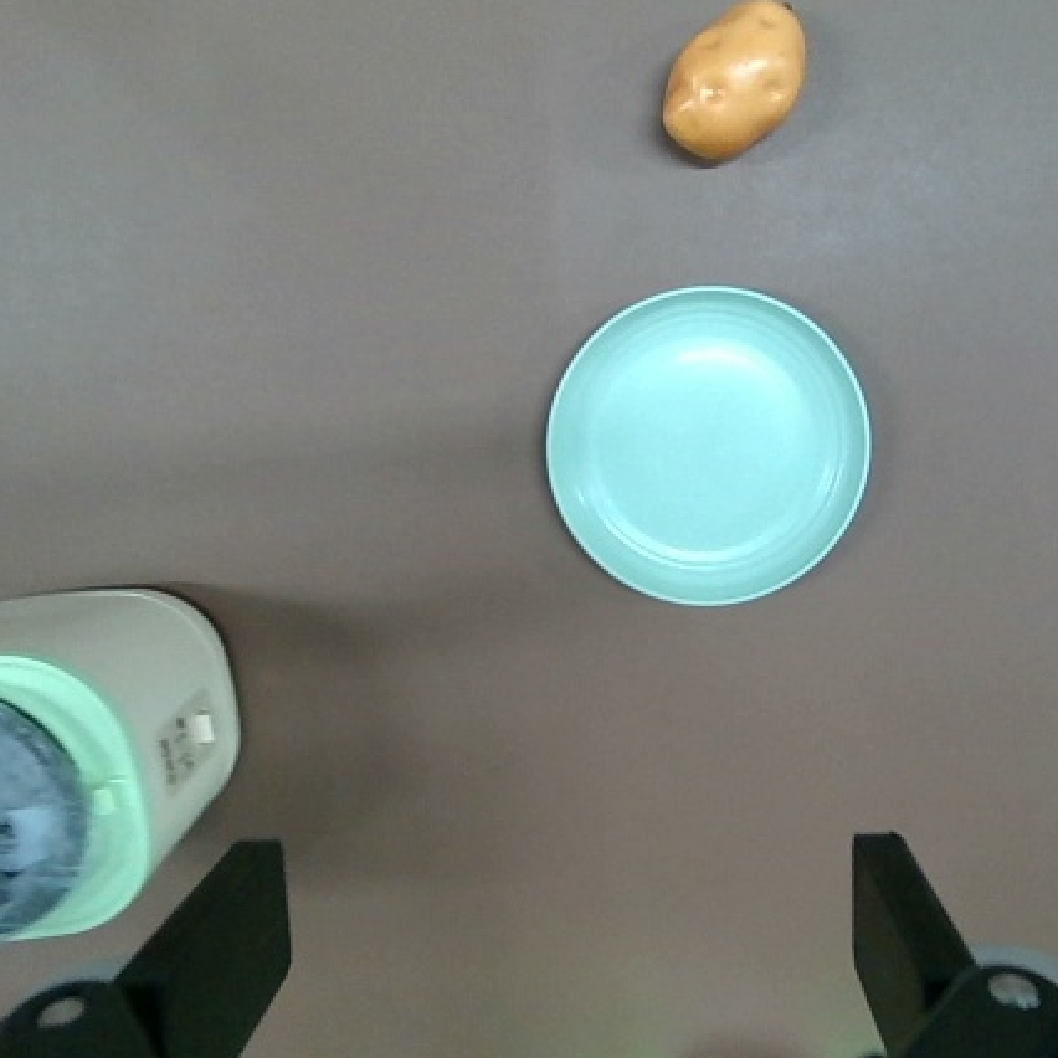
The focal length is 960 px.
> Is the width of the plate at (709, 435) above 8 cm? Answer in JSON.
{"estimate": true}
